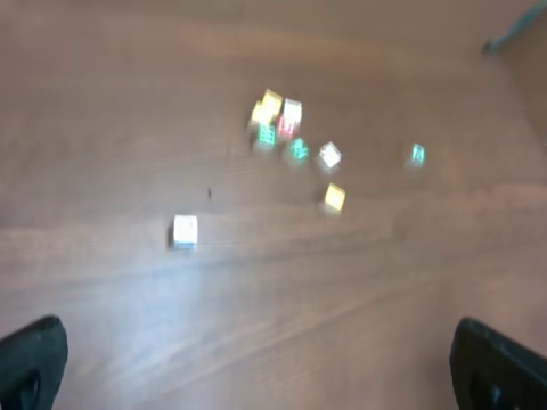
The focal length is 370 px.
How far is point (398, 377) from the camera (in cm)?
54.3
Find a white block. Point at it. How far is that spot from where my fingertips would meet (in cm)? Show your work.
Where the fingertips would meet: at (249, 337), depth ≈ 9.5 cm
White block: at (185, 221), depth ≈ 48.6 cm
Ahead = object depth - fingertip depth = 48.6 - 9.5 = 39.1 cm
Right of the fingertips ≈ -8.9 cm
Down from the fingertips ≈ -1.4 cm
Distance = √(ahead² + right² + down²) = √(39.1² + (-8.9)² + (-1.4)²) = 40.1 cm
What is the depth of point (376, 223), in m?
0.637
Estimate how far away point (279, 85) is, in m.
0.677
